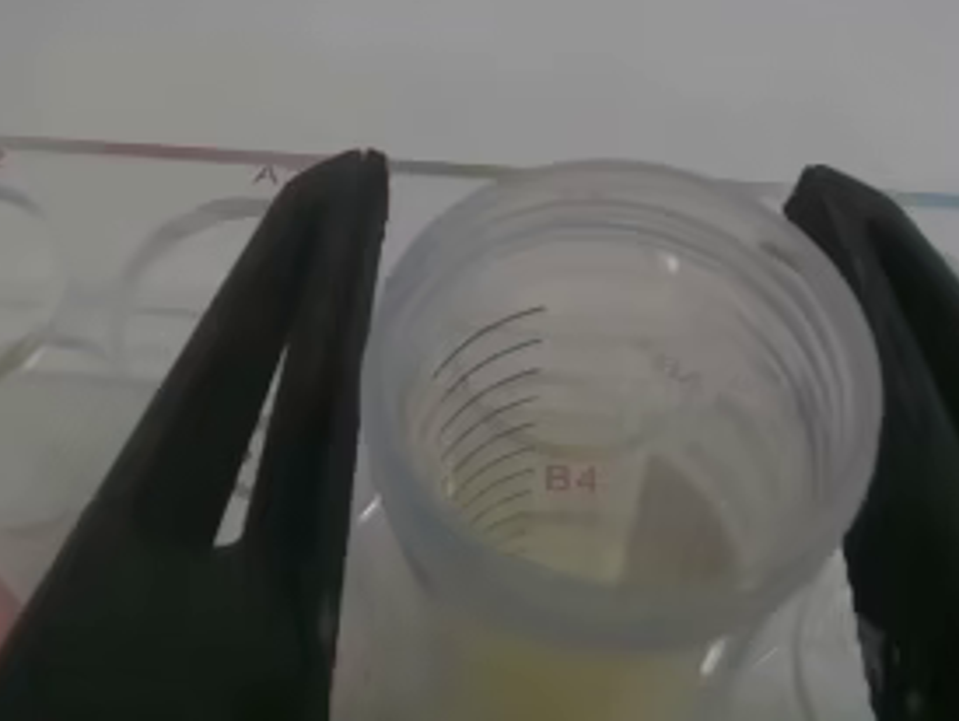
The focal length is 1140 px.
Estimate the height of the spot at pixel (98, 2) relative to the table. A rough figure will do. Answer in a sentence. It's 0.00m up.
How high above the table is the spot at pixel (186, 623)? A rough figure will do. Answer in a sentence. Its height is 0.10m.
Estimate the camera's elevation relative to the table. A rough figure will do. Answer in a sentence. The camera is at 0.18m.
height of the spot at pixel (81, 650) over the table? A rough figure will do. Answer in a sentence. It's 0.10m up.
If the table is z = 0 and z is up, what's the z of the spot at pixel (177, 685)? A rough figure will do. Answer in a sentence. It's 0.10m up.
